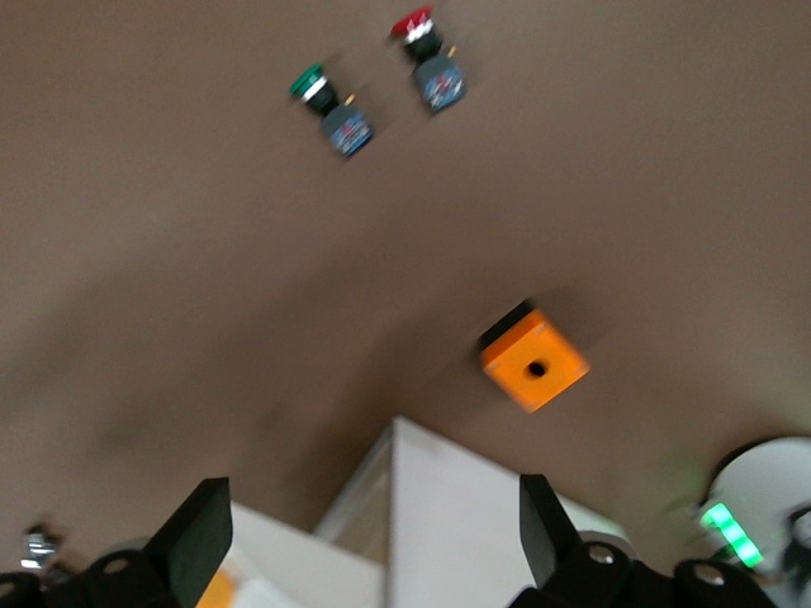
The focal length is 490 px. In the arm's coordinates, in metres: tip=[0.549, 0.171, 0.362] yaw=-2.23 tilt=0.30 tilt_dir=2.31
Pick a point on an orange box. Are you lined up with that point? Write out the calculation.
Orange box: pixel (527, 357)
Where the gripper would land: (413, 219)
Error right in the picture ≈ 0.118 m
Error up in the picture ≈ -0.128 m
Picture right, in the arm's axes = (cos(yaw), sin(yaw)) = (cos(-2.23), sin(-2.23)) = (-0.612, -0.790)
Picture up, in the arm's axes = (-sin(yaw), cos(yaw)) = (0.790, -0.612)
Move = error right * picture right + error up * picture up = 0.118 * (-0.612, -0.790) + (-0.128) * (0.790, -0.612) = (-0.173, -0.015) m
New position = tip + move = (0.549, 0.171) + (-0.173, -0.015) = (0.376, 0.156) m
Length of the move = sqrt((-0.173)^2 + (-0.015)^2) = 0.174 m
Lined up (within 0.02 m)? 0.174 >= 0.02, so no
